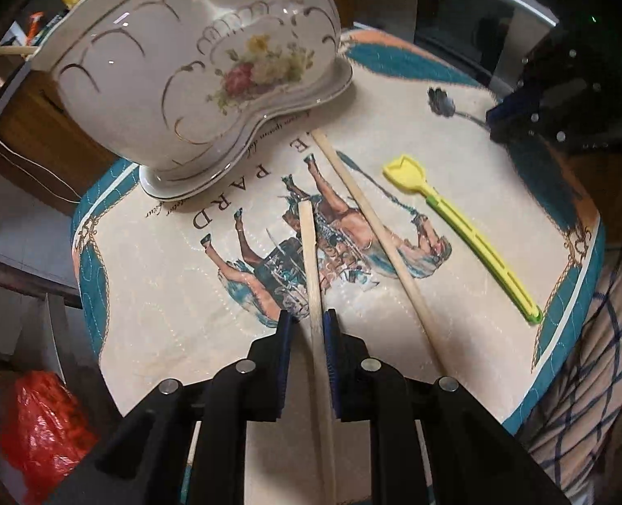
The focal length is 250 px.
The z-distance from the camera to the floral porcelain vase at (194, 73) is 3.3 inches.
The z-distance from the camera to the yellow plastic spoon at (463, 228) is 4.9 inches.
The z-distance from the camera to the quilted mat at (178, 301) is 5.5 inches.
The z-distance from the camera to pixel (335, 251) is 5.4 inches.
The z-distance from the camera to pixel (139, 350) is 5.2 inches.
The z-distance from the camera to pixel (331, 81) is 5.9 inches.
